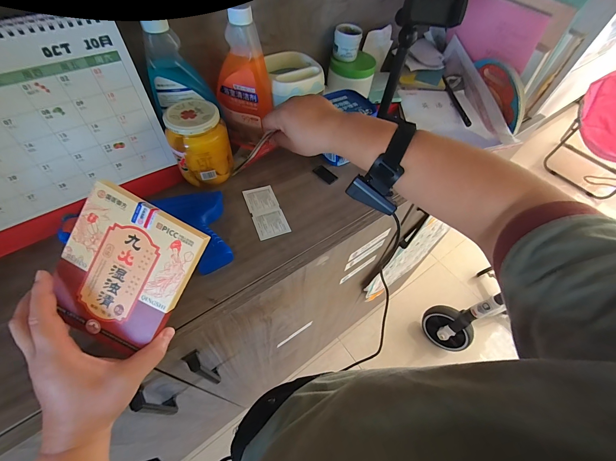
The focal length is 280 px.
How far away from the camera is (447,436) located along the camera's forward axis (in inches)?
7.02

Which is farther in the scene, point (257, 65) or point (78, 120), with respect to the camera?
point (257, 65)

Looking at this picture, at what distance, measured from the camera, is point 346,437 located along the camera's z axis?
21.8cm

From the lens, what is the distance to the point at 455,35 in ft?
2.067

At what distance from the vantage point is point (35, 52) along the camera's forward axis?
0.286 m

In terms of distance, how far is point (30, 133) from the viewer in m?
0.319

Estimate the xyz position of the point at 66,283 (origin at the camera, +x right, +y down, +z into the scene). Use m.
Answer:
(-0.234, 0.052, 0.273)

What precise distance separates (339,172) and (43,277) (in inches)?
16.13

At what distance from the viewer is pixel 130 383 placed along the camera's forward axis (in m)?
0.262

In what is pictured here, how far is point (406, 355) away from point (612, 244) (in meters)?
1.587

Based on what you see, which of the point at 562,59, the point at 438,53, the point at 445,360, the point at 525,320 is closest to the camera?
the point at 525,320

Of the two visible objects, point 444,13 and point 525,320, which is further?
point 444,13

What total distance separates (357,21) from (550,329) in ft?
1.964

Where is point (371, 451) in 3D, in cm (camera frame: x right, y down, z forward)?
(4.5, 15.7, 19.9)

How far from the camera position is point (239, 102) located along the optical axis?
1.482 ft

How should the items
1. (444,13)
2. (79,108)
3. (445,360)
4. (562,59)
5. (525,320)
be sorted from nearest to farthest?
1. (525,320)
2. (79,108)
3. (444,13)
4. (562,59)
5. (445,360)

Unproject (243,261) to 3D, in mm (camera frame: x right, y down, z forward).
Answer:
(-90, 44, 392)

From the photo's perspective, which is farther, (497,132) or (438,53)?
(438,53)

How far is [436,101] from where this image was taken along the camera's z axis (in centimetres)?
61.0

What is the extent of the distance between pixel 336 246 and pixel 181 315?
225 mm

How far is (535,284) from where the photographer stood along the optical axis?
0.218 m

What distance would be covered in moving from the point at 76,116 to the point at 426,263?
167.6cm

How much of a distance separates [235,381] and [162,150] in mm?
509
